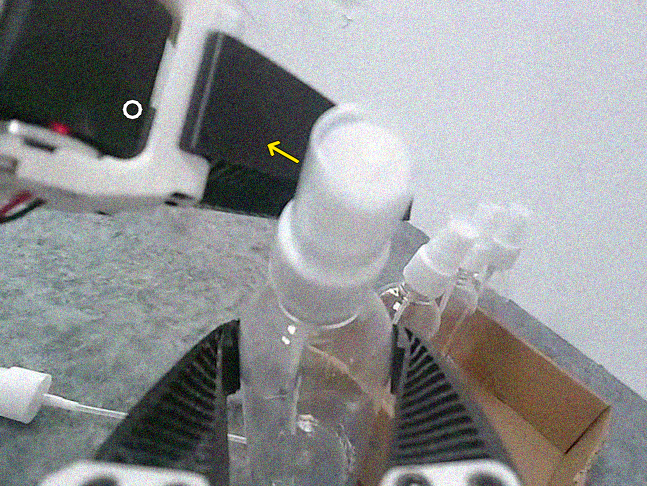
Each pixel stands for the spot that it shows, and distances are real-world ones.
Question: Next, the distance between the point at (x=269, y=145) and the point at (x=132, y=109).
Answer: About 2.7 cm apart.

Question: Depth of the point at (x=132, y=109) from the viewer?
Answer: 8.3 cm from the camera.

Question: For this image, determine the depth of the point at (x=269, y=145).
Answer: About 9.7 cm.

